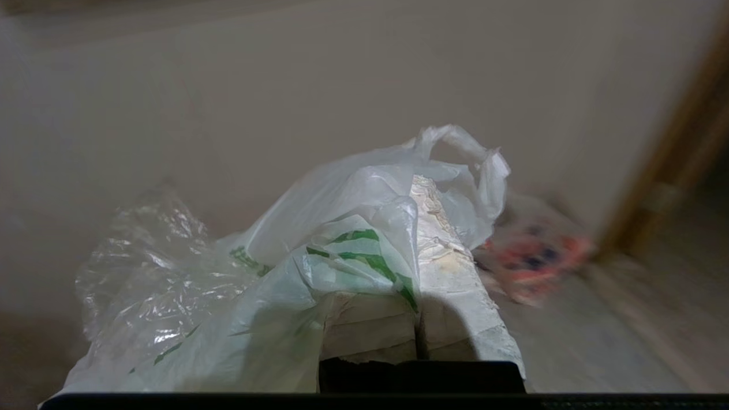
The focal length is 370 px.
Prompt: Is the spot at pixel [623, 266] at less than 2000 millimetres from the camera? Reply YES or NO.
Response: YES

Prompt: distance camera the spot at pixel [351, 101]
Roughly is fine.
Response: 74 centimetres

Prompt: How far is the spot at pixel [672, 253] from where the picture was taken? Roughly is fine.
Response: 120 centimetres

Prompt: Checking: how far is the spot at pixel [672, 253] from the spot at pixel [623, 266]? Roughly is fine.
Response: 18 centimetres

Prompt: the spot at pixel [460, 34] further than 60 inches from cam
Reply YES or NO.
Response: NO

